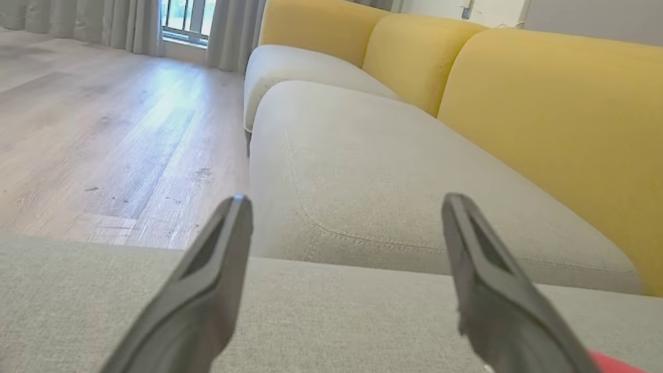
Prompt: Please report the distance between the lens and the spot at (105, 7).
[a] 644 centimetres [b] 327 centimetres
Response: b

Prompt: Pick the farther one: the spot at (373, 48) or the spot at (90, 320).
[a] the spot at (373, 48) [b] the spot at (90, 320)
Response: a

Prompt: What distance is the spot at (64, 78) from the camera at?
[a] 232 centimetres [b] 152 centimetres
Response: a

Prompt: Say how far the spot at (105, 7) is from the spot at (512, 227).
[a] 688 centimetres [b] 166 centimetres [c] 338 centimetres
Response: c

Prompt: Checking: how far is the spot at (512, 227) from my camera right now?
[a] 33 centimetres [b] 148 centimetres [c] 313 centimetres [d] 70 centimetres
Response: d

